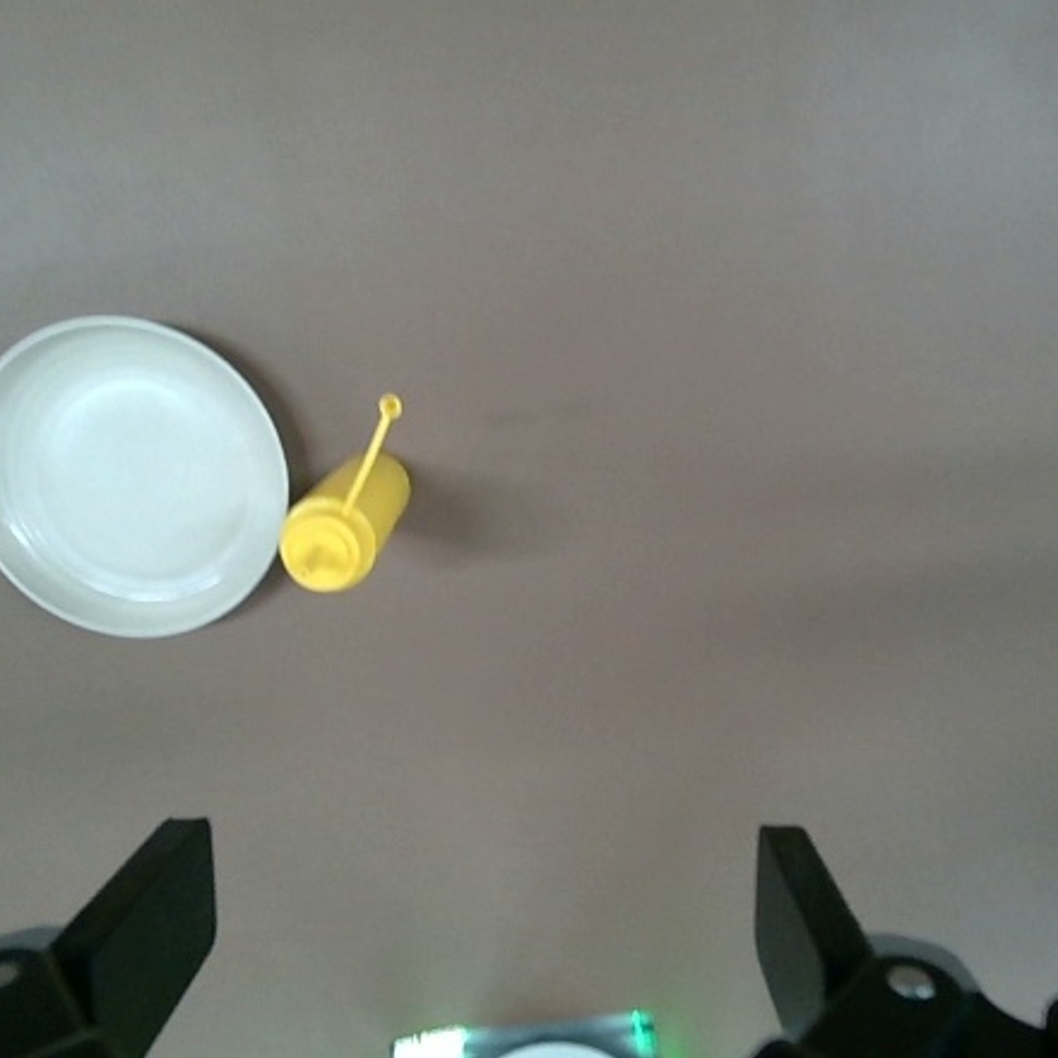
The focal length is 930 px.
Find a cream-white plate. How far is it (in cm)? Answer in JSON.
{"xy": [123, 462], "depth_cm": 58.0}
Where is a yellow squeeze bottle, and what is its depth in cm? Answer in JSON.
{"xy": [337, 530], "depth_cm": 44.5}
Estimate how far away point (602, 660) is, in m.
0.62
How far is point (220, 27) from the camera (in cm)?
52.7
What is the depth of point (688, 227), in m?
0.56
